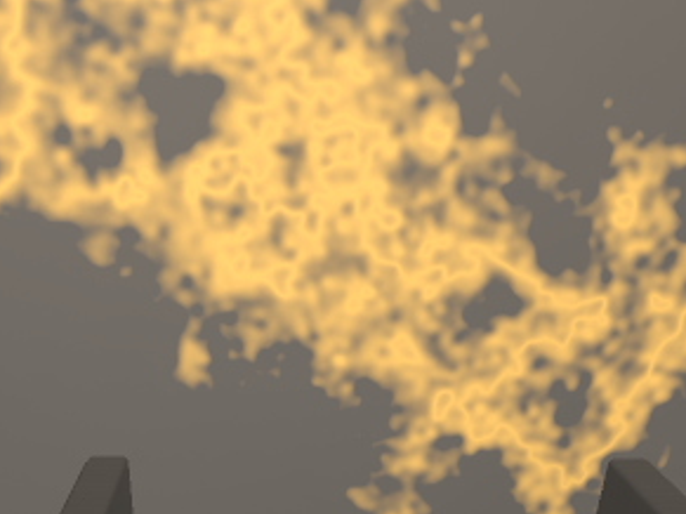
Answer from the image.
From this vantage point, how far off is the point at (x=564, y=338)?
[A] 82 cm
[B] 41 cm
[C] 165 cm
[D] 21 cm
[D]
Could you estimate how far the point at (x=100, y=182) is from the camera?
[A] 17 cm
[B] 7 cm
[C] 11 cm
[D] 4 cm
[A]
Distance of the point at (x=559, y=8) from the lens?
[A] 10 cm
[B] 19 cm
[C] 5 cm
[B]
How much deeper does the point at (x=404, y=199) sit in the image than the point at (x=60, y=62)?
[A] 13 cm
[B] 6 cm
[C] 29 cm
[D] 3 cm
[D]
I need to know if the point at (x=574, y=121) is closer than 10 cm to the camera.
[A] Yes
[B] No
[B]
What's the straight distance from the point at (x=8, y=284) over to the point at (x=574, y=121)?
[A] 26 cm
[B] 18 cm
[B]
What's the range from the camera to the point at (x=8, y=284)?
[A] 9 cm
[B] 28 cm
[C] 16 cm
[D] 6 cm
[C]
